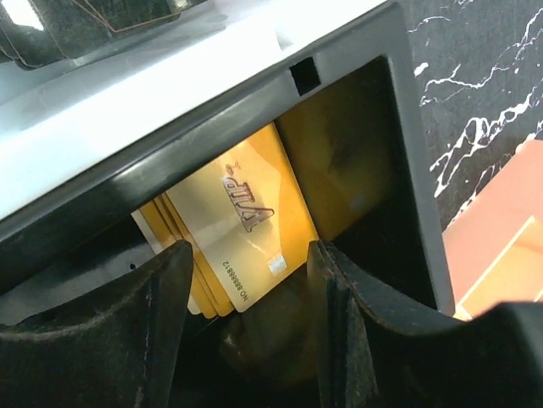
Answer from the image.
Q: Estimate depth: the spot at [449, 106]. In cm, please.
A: Estimated at 24.4 cm.
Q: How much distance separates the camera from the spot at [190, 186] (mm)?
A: It's 153 mm away.
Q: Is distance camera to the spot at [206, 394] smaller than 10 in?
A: Yes.
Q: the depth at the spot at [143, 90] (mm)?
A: About 71 mm.
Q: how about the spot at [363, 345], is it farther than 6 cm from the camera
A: Yes.
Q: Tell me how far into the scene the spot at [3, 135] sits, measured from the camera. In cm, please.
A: About 6.8 cm from the camera.
